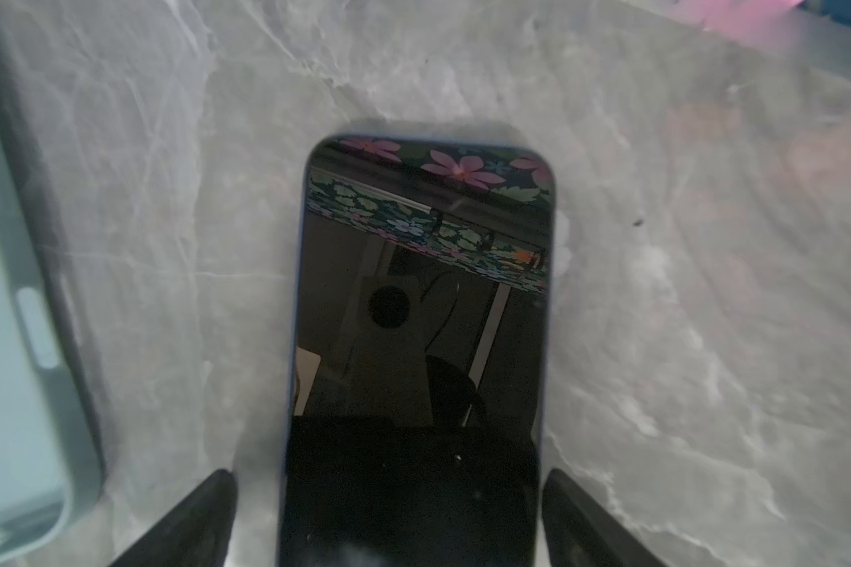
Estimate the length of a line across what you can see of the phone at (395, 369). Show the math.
Actual size ≈ 7.6 cm
Opposite edges: (294, 362), (542, 380)
Size in pixels = sqrt((542 - 294)^2 + (380 - 362)^2) = 249 px
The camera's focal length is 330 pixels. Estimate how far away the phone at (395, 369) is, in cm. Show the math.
Distance = focal length * actual size / size in pixels = 330 * 7.6 / 249 = 10.1 cm
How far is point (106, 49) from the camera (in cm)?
10.6
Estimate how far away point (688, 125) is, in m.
0.110
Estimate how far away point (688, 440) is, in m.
0.106
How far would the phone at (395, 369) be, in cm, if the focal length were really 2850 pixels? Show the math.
Distance = focal length * actual size / size in pixels = 2850 * 7.6 / 249 = 87.0 cm
